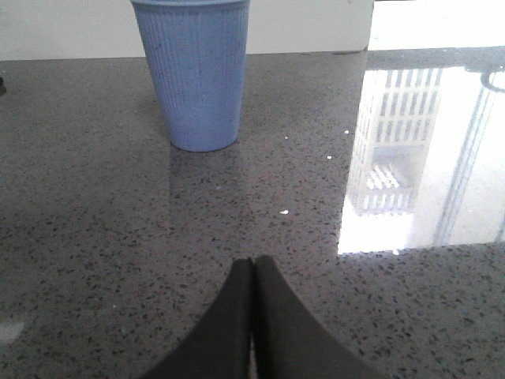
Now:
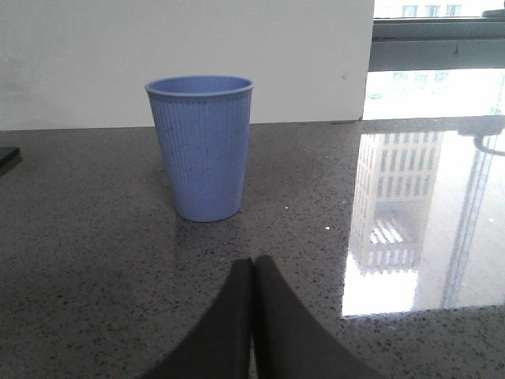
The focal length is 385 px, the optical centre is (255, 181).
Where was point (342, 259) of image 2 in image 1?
[344, 187]
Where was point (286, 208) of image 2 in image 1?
[286, 138]
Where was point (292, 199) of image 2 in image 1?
[292, 129]
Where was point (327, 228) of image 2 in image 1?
[329, 157]
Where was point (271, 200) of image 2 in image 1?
[270, 130]
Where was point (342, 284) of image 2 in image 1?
[344, 211]
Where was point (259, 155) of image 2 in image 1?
[257, 86]
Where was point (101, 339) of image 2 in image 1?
[93, 263]
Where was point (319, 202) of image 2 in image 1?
[321, 132]
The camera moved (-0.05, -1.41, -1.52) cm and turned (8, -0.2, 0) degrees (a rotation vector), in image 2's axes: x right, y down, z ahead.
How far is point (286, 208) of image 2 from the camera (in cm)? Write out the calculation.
In image 1: (286, 138)
Lens distortion: small
With the camera's turn undone = (286, 138) rotated by (-8, 0.2, 0) degrees = (287, 192)
Shift in y = 192 − 208 = -16 px
Pixels from centre = 192 − 181 = 11 px
Depth = (focal length × move down − pixels from centre × move ahead) ÷ shift = (385 × (-1.41) − 11 × (-1.52)) ÷ (-16) = (-542.85 − (-16.72)) ÷ (-16) = -526.13 ÷ (-16) = 32.9 cm
